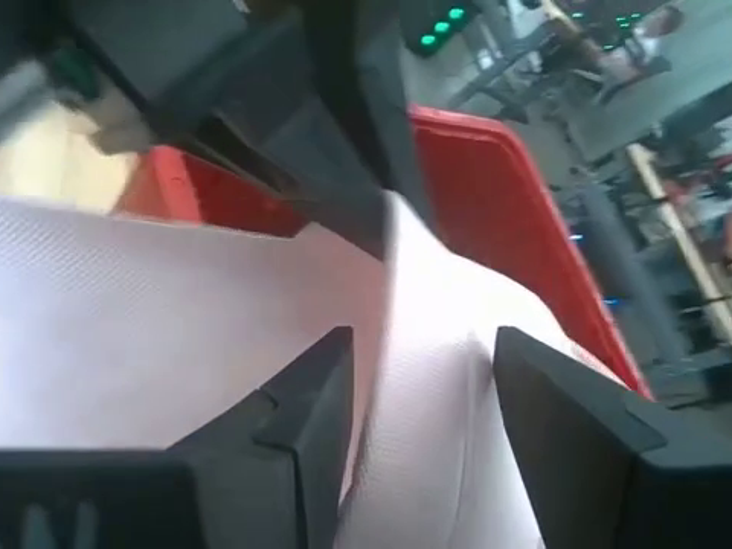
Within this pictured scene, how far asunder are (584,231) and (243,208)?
118.94 inches

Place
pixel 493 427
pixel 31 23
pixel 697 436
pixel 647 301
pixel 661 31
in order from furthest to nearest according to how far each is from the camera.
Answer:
1. pixel 661 31
2. pixel 647 301
3. pixel 493 427
4. pixel 31 23
5. pixel 697 436

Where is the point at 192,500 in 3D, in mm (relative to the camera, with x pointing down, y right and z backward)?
(17, -13, -37)

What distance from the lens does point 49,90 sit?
8.8cm

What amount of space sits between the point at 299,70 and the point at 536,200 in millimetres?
508

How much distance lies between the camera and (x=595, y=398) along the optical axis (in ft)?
0.227

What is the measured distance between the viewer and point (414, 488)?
9.5cm

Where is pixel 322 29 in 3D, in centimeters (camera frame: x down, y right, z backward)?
(-5.1, -0.9, -10.2)

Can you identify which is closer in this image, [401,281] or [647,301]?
[401,281]

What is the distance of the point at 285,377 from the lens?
0.259 ft

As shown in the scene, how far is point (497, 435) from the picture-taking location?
0.104 m

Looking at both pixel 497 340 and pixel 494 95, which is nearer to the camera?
pixel 497 340

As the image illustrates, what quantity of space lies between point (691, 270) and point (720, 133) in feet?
4.087

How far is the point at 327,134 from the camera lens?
11.2cm

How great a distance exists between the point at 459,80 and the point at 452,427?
4166mm

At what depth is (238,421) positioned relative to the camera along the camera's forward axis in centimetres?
6.5

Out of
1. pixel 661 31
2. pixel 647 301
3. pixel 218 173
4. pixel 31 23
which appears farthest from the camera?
pixel 661 31

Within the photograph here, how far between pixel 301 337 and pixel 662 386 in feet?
11.652

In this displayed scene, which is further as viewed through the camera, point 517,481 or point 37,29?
point 517,481

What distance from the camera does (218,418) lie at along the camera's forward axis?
0.067 m

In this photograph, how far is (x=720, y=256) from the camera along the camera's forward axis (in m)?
3.037

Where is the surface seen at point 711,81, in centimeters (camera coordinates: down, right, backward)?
(-148.8, 266.6, -376.4)

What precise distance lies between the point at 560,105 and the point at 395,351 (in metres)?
4.852
